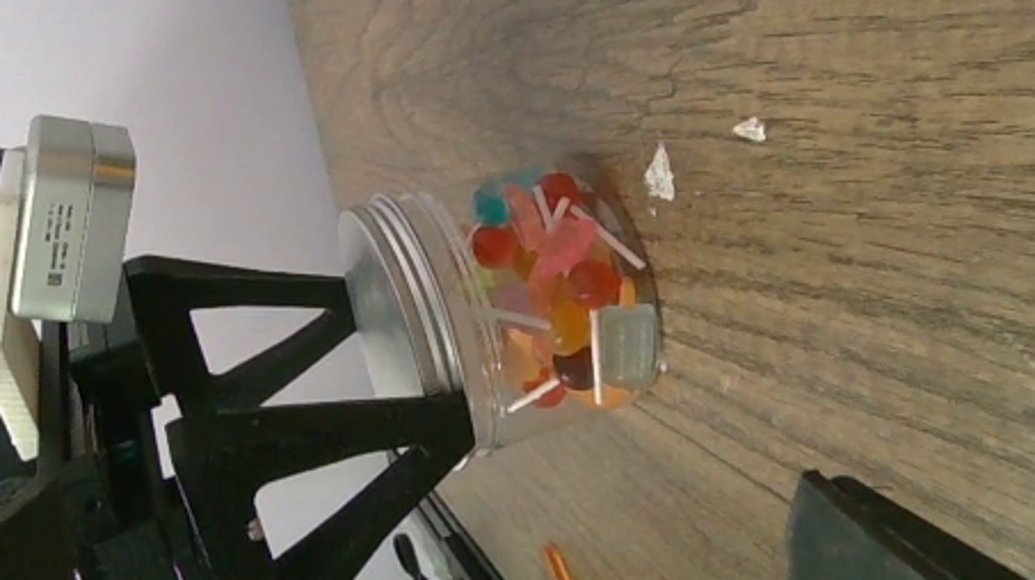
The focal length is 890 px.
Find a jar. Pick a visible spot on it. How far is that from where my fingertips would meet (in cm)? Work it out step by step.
Where the fingertips would meet: at (428, 529), depth ≈ 9.5 cm
Jar: at (501, 288), depth ≈ 24.7 cm
Ahead = object depth - fingertip depth = 24.7 - 9.5 = 15.2 cm
Right of the fingertips ≈ 2.3 cm
Down from the fingertips ≈ -1.2 cm
Distance = √(ahead² + right² + down²) = √(15.2² + 2.3² + (-1.2)²) = 15.4 cm
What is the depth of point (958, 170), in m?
0.14
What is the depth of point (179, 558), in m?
0.20
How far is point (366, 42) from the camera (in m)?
0.49
